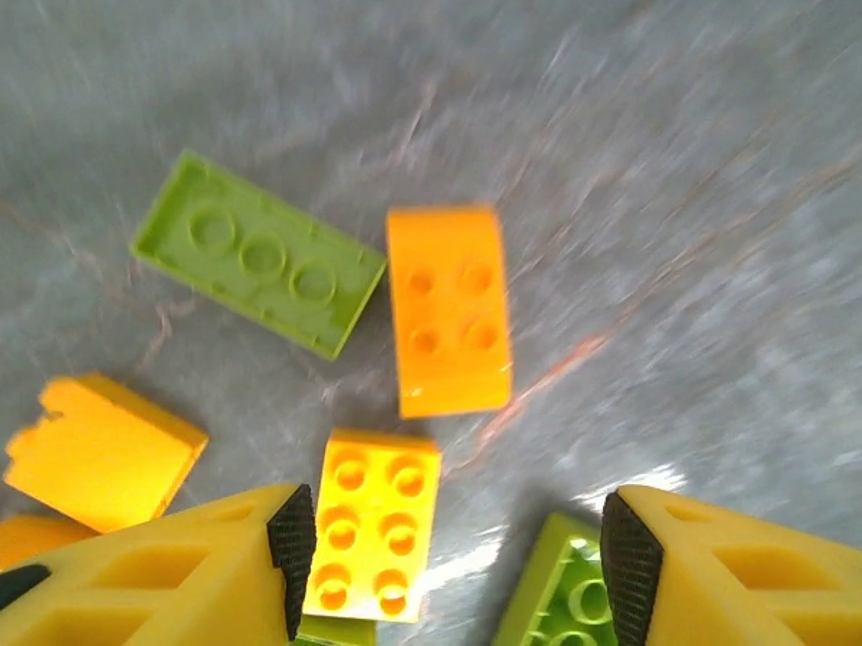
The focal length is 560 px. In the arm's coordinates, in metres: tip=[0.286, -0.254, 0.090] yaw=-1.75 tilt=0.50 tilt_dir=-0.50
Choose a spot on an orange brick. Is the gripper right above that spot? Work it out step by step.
Orange brick: pixel (106, 459)
Spot straight below the gripper: (417, 421)
Gap right in the image: about -0.085 m
Gap up in the image: about -0.004 m
Image right, in the arm's axes = (cos(yaw), sin(yaw)) = (cos(-1.75), sin(-1.75)) = (-0.178, -0.984)
Image up, in the arm's axes = (-sin(yaw), cos(yaw)) = (0.984, -0.178)
Move = gap right * image right + gap up * image up = -0.085 * (-0.178, -0.984) + (-0.004) * (0.984, -0.178) = (0.011, 0.084) m
Target = tip + move = (0.286, -0.254) + (0.011, 0.084) = (0.297, -0.170) m
Length of the move = sqrt(0.011^2 + 0.084^2) = 0.085 m
Lined up (within 0.02 m)? 0.085 >= 0.02, so no
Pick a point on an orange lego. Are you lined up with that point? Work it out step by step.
Orange lego: pixel (444, 251)
Spot straight below the gripper: (417, 421)
Gap right in the image: about 0.007 m
Gap up in the image: about 0.050 m
Image right, in the arm's axes = (cos(yaw), sin(yaw)) = (cos(-1.75), sin(-1.75)) = (-0.178, -0.984)
Image up, in the arm's axes = (-sin(yaw), cos(yaw)) = (0.984, -0.178)
Move = gap right * image right + gap up * image up = 0.007 * (-0.178, -0.984) + 0.050 * (0.984, -0.178) = (0.048, -0.016) m
Target = tip + move = (0.286, -0.254) + (0.048, -0.016) = (0.334, -0.270) m
Length of the move = sqrt(0.048^2 + (-0.016)^2) = 0.051 m
Lined up (within 0.02 m)? 0.051 >= 0.02, so no
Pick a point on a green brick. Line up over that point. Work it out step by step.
Green brick: pixel (218, 234)
Spot straight below the gripper: (417, 421)
Gap right in the image: about -0.056 m
Gap up in the image: about 0.057 m
Image right, in the arm's axes = (cos(yaw), sin(yaw)) = (cos(-1.75), sin(-1.75)) = (-0.178, -0.984)
Image up, in the arm's axes = (-sin(yaw), cos(yaw)) = (0.984, -0.178)
Move = gap right * image right + gap up * image up = -0.056 * (-0.178, -0.984) + 0.057 * (0.984, -0.178) = (0.066, 0.045) m
Target = tip + move = (0.286, -0.254) + (0.066, 0.045) = (0.352, -0.209) m
Length of the move = sqrt(0.066^2 + 0.045^2) = 0.080 m
Lined up to begin with (within 0.02 m)? 0.080 >= 0.02, so no
